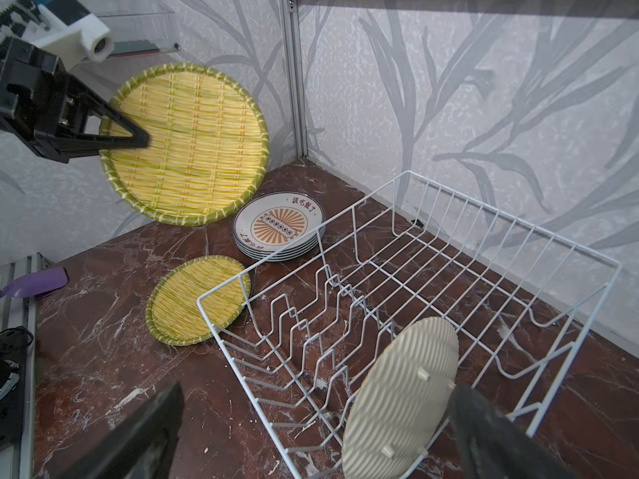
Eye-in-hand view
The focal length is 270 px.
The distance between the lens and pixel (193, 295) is 0.487 metres.
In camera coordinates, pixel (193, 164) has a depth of 0.312 metres.
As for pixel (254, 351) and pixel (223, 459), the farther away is pixel (254, 351).
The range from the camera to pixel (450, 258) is 0.528 metres.
